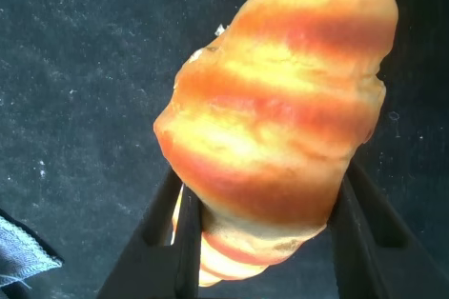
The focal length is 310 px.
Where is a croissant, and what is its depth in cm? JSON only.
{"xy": [274, 131], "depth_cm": 9.3}
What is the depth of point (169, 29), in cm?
10.4
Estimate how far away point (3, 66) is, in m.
0.114
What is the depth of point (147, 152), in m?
0.135
